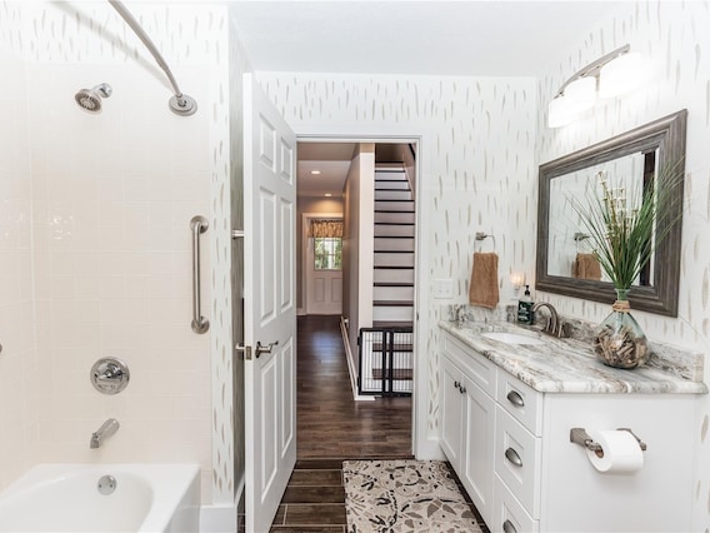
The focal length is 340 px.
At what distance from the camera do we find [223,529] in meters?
1.63

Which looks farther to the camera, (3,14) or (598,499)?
(3,14)

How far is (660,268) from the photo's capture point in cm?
132

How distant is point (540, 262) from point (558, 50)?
1189 millimetres

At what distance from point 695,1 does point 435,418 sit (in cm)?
231

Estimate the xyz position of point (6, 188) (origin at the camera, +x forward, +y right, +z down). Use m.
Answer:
(1.40, -1.44, -0.32)

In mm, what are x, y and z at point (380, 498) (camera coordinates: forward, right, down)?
(1872, 138, 1274)

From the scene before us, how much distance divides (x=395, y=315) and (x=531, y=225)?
5.72 ft

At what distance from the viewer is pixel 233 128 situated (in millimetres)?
1658

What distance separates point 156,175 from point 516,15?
6.05ft

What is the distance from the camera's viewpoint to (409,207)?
14.6 feet

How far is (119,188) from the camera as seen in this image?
1555 millimetres

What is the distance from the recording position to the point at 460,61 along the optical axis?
2011mm

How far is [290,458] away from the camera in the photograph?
6.69 feet

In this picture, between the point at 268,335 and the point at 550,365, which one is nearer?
the point at 550,365

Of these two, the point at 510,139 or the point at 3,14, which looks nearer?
the point at 3,14

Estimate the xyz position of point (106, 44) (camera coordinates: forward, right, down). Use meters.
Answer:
(1.53, -1.13, -1.01)

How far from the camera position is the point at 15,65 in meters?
1.44

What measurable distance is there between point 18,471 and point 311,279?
6033 mm

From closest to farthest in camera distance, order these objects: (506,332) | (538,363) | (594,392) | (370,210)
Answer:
1. (594,392)
2. (538,363)
3. (506,332)
4. (370,210)

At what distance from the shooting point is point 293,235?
204cm

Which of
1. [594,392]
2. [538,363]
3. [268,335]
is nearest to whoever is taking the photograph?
[594,392]

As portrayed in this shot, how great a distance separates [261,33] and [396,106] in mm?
878
